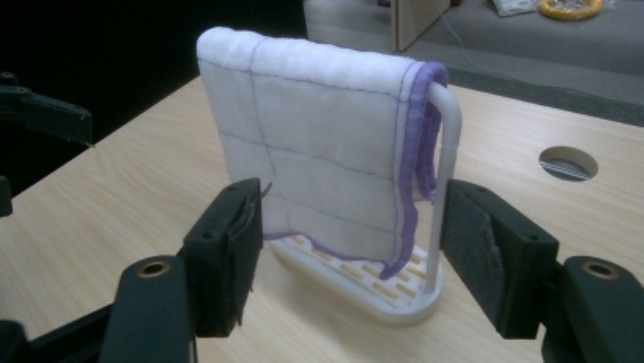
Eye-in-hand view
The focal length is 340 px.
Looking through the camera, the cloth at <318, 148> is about 7.1 in away.
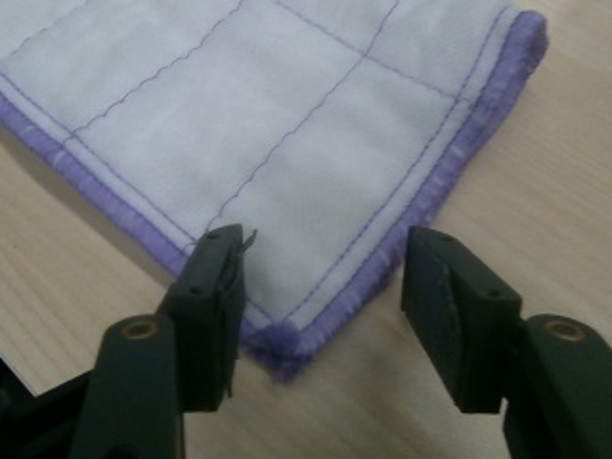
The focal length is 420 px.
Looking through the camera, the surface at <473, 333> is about 2.7 in away.
